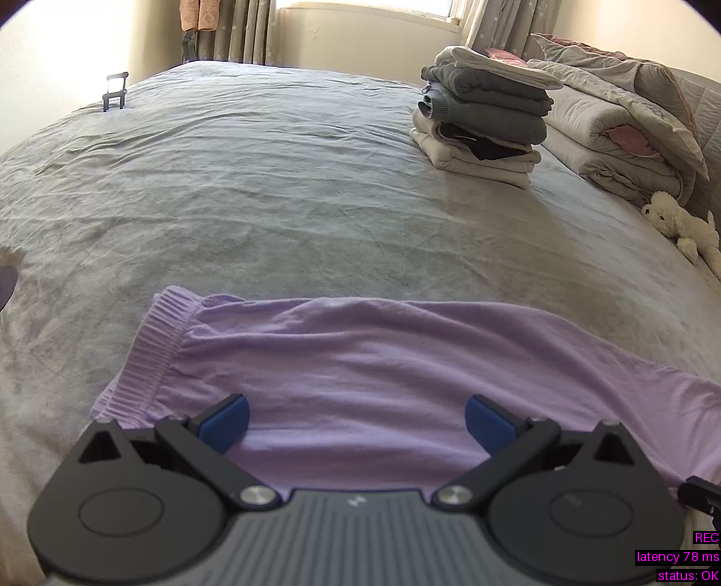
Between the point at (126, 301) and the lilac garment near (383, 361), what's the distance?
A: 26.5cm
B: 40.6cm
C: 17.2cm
C
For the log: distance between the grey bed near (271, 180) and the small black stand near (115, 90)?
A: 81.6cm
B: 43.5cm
A
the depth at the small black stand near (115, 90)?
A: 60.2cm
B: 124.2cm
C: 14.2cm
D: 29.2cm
A
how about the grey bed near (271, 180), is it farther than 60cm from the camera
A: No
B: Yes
A
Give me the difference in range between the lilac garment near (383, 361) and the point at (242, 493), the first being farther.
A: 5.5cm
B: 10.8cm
B
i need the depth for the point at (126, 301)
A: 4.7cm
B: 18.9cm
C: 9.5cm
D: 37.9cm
B
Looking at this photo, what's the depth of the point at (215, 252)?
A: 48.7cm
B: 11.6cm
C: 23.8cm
C
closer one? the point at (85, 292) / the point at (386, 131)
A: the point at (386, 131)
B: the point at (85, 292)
B
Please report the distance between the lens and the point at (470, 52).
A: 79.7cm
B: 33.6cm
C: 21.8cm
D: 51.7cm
B
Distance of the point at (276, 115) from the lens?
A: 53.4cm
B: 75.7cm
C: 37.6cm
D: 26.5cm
A
